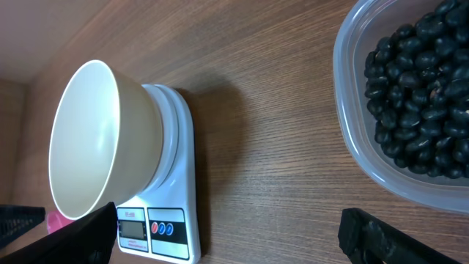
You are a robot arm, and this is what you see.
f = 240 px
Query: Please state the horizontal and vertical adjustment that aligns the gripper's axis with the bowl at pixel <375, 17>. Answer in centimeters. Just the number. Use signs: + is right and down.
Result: [7.7, -7.4]
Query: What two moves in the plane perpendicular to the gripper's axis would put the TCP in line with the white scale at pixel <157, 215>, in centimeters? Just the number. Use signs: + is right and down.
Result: [-9.0, 13.7]
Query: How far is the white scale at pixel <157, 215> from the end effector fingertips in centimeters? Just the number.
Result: 21.7
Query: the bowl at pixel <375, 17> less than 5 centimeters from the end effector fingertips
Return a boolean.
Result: false
